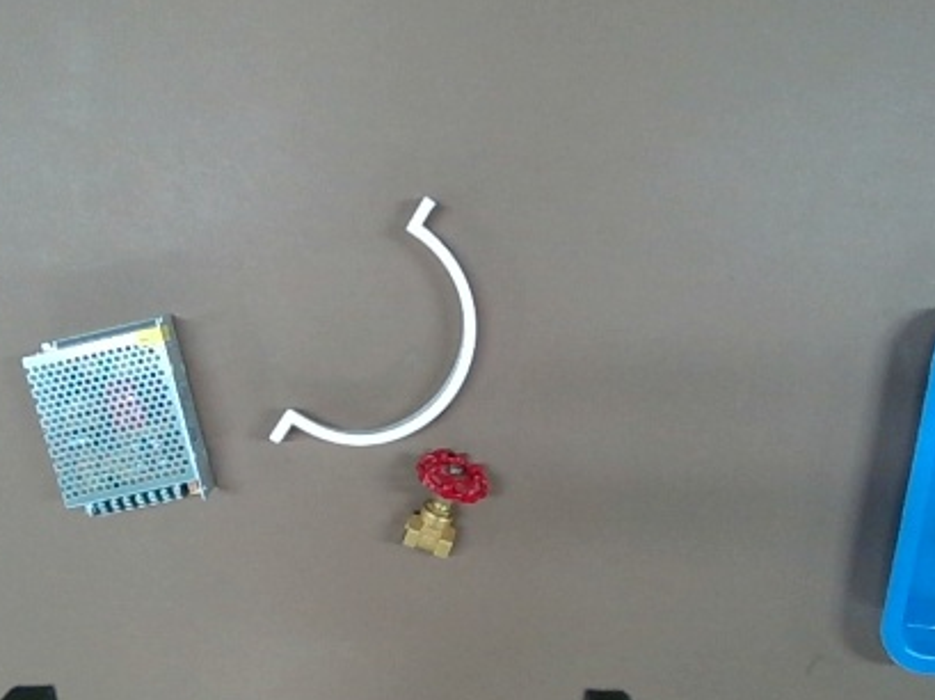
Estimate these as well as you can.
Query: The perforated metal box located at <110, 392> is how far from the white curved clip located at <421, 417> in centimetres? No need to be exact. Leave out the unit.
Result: 21
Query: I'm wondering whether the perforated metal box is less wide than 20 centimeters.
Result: Yes
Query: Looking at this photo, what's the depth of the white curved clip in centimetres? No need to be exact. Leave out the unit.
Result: 61
